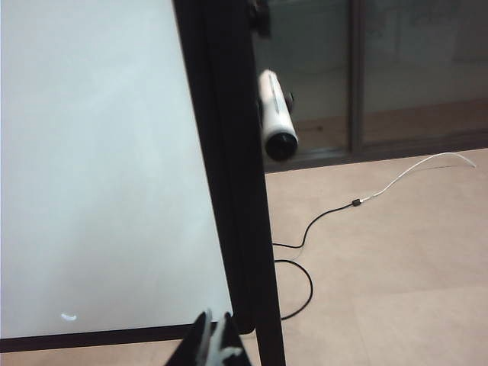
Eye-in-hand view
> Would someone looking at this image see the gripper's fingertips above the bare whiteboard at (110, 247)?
No.
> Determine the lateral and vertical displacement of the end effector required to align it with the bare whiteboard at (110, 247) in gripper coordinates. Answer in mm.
Left by 90 millimetres, then down by 84 millimetres.
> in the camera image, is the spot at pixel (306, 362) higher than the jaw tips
No.
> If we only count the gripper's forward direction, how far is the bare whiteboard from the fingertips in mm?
Roughly 119 millimetres.
